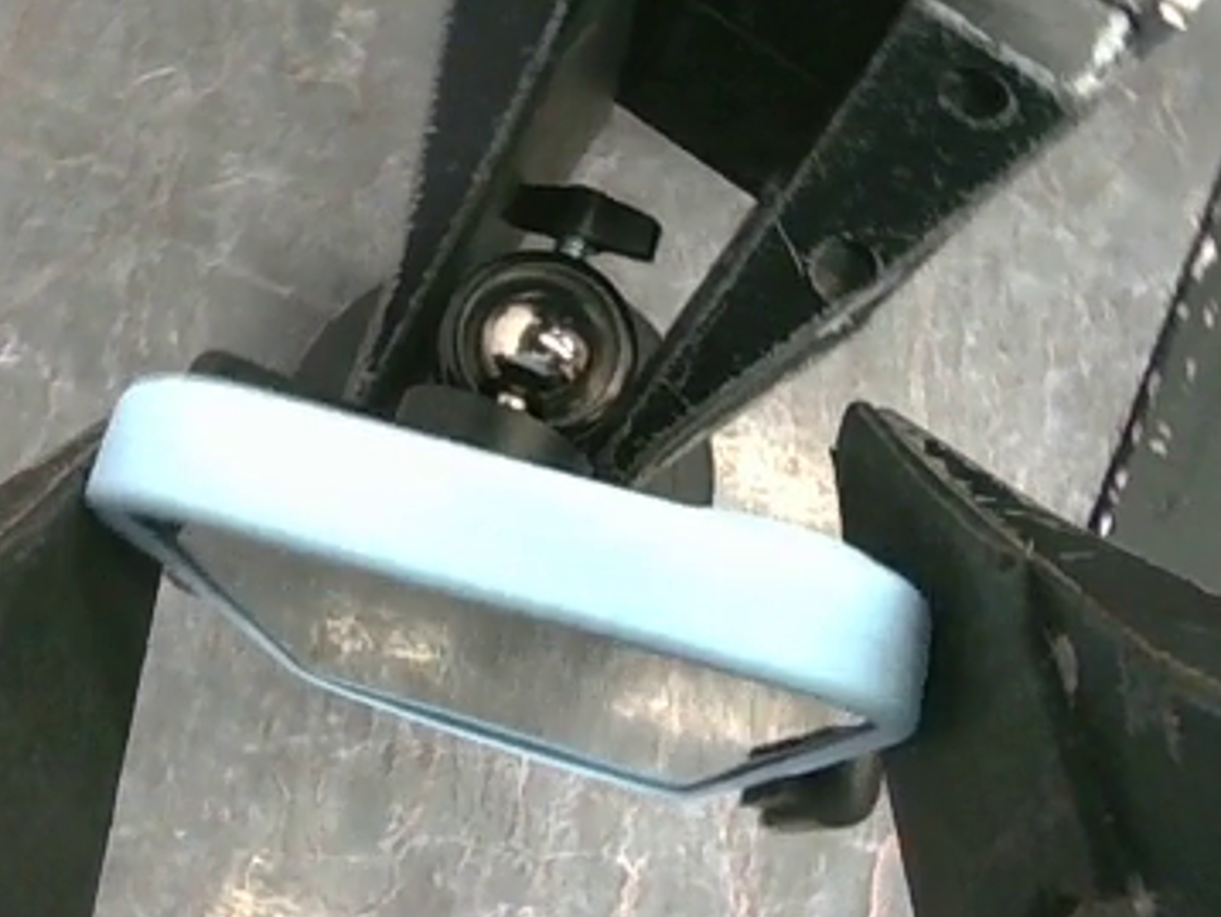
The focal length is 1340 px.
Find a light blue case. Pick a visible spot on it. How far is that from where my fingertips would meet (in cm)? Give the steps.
Where the fingertips would meet: at (509, 435), depth ≈ 14.9 cm
Light blue case: at (219, 475), depth ≈ 11.3 cm
Ahead = object depth - fingertip depth = 11.3 - 14.9 = -3.6 cm
Right of the fingertips ≈ -2.4 cm
Down from the fingertips ≈ -0.1 cm
Total distance = sqrt(ahead^2 + right^2 + down^2) = sqrt((-3.6)^2 + (-2.4)^2 + (-0.1)^2) = 4.3 cm
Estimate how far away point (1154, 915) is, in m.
0.076
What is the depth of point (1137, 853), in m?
0.078
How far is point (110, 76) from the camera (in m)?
0.377
